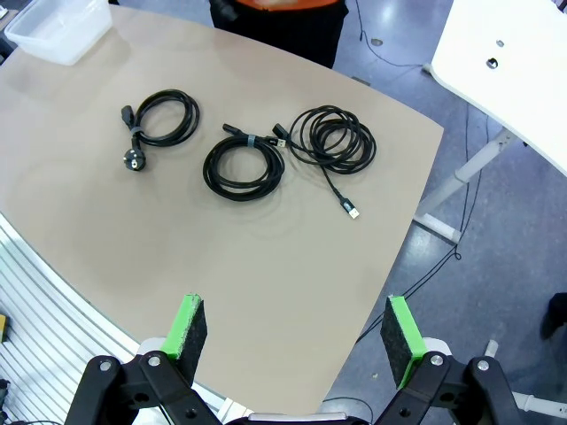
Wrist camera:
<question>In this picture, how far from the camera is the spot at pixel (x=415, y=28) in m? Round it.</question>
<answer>Approx. 1.86m</answer>
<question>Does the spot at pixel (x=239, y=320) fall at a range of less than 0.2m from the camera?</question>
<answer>No</answer>
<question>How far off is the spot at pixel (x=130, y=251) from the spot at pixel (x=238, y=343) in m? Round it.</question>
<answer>Approx. 0.23m</answer>
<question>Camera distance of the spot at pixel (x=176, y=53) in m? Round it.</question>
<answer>Approx. 0.60m</answer>
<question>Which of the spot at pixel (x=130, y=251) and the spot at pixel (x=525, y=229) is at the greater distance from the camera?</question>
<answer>The spot at pixel (x=525, y=229)</answer>
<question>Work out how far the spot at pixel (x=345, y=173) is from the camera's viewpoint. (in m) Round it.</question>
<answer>Approx. 0.52m</answer>
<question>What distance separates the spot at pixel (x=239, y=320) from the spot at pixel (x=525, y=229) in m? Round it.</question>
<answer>Approx. 1.73m</answer>
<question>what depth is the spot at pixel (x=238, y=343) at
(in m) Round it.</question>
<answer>Approx. 0.44m</answer>
